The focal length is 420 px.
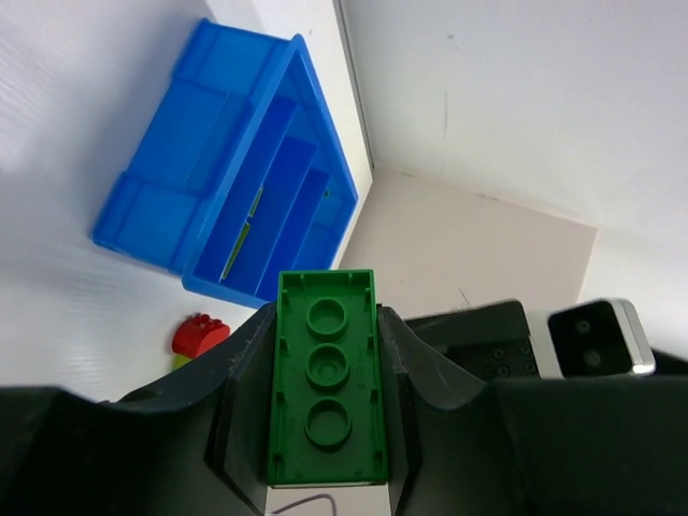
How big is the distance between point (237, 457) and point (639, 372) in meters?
0.220

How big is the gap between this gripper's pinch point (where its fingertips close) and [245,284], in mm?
305

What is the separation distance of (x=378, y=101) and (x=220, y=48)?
0.549 m

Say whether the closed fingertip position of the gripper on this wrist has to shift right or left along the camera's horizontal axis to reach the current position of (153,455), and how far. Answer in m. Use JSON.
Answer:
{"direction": "left", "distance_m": 0.018}

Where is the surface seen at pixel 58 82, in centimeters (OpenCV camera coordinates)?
(-16.2, -9.9, 23.3)

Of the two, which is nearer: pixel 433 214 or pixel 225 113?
pixel 225 113

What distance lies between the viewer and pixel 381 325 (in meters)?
0.120

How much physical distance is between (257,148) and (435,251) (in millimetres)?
737

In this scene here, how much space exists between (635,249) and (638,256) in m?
0.039

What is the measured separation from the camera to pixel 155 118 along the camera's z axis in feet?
0.998

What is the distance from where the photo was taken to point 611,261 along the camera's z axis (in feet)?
3.714

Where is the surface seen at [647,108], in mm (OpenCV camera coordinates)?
(410, -206, 570)

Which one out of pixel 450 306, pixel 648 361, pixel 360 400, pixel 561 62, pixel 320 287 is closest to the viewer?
pixel 360 400

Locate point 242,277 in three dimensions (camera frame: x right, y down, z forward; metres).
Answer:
(-0.110, 0.020, 0.439)

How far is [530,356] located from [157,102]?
0.303 metres

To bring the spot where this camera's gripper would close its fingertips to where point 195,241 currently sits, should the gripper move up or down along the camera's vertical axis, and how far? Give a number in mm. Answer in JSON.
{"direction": "up", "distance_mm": 30}

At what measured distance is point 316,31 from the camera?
50.1 centimetres

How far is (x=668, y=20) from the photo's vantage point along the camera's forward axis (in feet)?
1.458

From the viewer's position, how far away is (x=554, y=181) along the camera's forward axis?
2.787 ft

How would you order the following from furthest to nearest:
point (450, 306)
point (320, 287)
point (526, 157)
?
point (450, 306)
point (526, 157)
point (320, 287)

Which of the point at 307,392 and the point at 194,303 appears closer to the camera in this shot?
the point at 307,392

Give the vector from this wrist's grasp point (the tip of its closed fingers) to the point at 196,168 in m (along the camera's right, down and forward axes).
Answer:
(-0.095, -0.079, 0.131)

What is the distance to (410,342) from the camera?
103 millimetres

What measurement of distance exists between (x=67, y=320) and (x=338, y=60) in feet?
1.569

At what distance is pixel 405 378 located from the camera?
0.080m

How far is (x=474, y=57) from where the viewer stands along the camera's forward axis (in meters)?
0.603

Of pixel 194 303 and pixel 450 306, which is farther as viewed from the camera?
pixel 450 306
